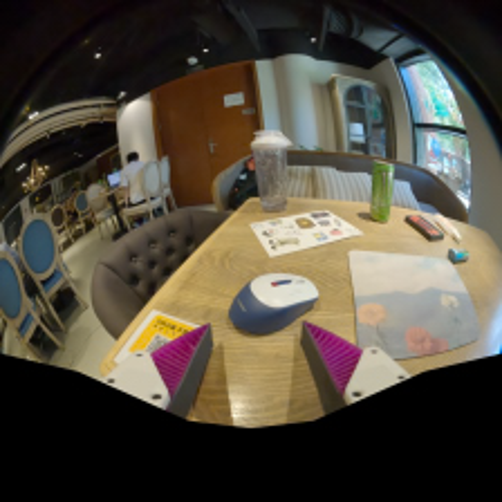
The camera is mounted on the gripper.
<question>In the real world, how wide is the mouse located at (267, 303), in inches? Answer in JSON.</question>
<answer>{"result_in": 2.5}</answer>
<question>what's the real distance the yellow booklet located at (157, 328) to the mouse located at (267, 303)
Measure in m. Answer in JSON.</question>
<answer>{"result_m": 0.148}</answer>
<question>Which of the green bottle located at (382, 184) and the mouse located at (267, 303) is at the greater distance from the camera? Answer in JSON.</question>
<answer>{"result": "green bottle"}</answer>
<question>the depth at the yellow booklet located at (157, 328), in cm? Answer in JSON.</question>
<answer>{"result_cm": 22.2}</answer>
